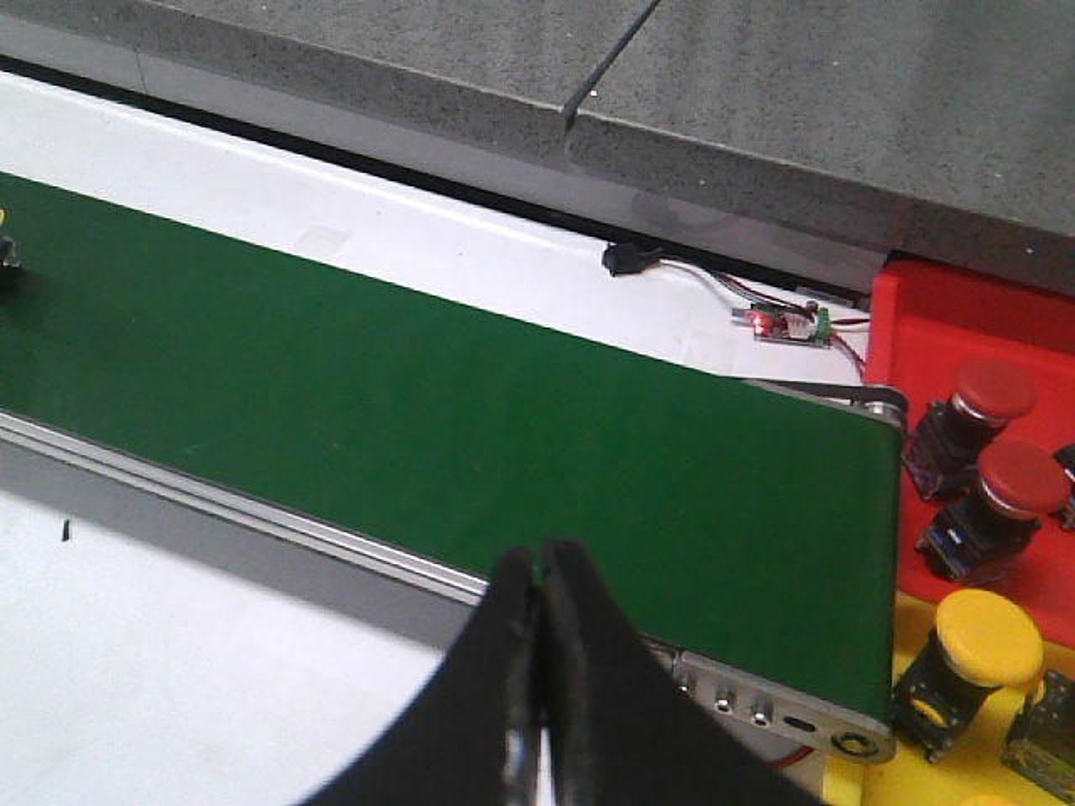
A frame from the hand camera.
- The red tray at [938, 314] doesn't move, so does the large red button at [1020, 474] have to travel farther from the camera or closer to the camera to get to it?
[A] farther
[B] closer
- A
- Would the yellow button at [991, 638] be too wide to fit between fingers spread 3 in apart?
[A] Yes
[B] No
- B
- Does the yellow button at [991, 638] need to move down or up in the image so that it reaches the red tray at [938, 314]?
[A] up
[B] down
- A
